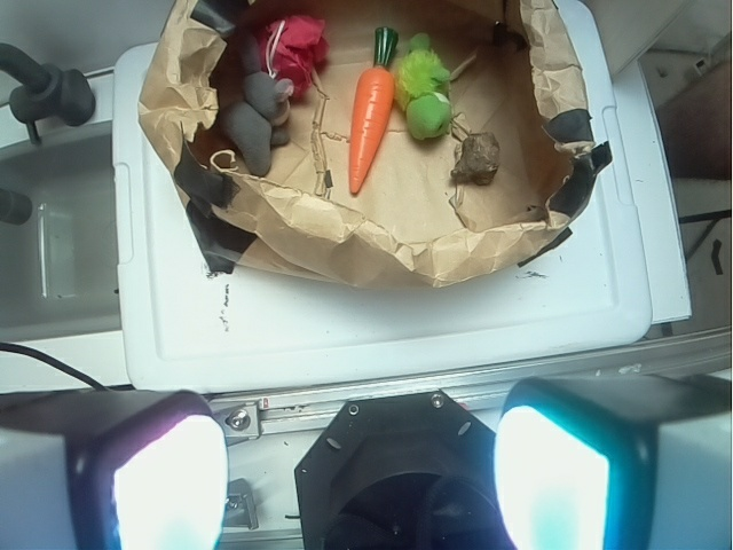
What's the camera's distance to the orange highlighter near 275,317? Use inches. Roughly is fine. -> This photo doesn't show any orange highlighter.
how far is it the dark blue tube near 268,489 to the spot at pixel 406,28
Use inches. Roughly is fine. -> I can't see the dark blue tube here.
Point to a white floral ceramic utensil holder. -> I don't see any white floral ceramic utensil holder in this image.
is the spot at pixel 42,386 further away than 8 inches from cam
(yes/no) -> Yes.
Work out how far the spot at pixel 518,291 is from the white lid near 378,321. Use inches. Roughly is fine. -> About 4 inches.
